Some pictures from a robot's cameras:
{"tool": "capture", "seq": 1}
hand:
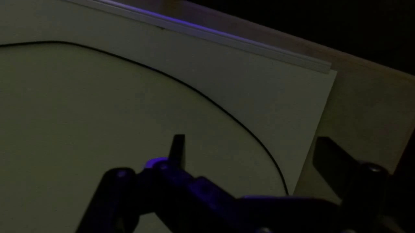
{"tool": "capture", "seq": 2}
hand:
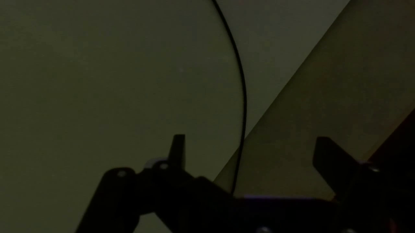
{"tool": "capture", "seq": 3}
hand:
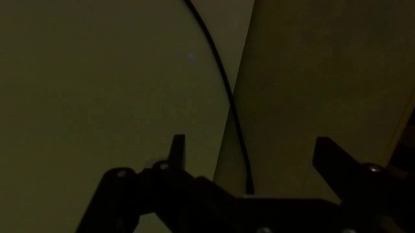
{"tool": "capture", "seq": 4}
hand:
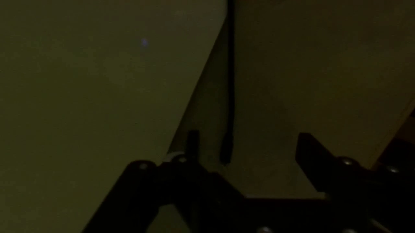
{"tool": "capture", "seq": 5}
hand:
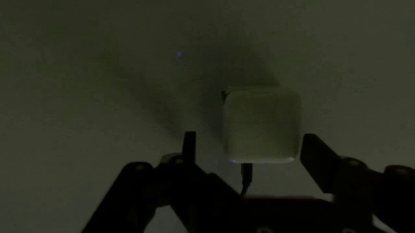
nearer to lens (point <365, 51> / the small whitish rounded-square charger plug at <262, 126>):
the small whitish rounded-square charger plug at <262, 126>
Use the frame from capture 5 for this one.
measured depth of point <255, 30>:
153mm
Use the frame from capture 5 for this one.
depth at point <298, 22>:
152mm
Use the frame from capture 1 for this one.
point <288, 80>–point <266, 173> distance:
168mm
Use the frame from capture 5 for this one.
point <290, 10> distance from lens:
150mm
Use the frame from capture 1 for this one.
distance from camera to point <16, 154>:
411mm
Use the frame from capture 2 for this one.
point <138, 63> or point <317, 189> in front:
point <138, 63>
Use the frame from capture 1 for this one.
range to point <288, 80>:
395mm
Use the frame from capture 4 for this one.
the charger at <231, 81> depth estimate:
154mm
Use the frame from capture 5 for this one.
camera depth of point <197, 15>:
151mm
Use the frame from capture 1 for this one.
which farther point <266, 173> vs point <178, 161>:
point <266, 173>
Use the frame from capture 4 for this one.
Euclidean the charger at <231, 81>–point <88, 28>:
89mm
